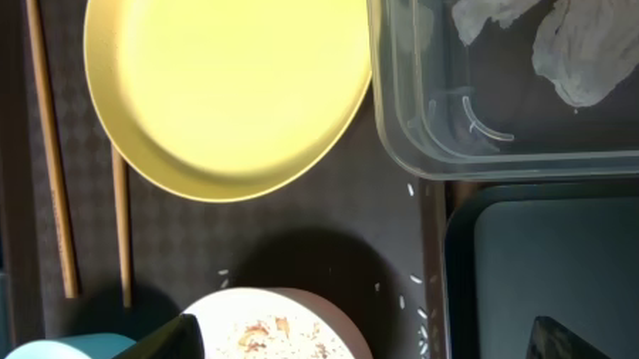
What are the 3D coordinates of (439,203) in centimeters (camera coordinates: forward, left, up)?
(22.8, -6.1, -1.2)

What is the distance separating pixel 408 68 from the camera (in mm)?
142

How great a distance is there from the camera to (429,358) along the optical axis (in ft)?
0.762

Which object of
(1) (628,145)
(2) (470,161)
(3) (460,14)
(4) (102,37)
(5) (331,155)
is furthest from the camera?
(4) (102,37)

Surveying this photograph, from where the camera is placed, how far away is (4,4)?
1.108ft

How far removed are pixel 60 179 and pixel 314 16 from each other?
0.679ft

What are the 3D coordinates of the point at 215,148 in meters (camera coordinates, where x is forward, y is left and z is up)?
(0.277, 0.060, 0.018)

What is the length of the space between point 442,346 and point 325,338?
6.1 centimetres

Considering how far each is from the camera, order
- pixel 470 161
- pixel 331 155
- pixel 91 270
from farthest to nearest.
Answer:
1. pixel 91 270
2. pixel 331 155
3. pixel 470 161

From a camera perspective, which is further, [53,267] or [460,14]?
[53,267]

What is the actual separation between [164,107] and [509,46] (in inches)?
7.86

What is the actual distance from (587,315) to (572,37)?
0.417 ft

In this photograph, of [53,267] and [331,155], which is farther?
[53,267]

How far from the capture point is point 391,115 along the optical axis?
138 millimetres

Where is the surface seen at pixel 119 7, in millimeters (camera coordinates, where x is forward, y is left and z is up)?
(291, 120, 104)

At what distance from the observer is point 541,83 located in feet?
0.665

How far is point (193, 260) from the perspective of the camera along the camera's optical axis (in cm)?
28.7

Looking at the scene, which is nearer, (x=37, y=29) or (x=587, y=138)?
(x=587, y=138)

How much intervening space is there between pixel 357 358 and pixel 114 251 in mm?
185

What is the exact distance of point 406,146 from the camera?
13.8cm

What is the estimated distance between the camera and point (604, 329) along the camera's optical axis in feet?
0.657

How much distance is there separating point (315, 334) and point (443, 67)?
0.504ft

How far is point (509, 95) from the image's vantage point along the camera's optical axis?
0.210 metres
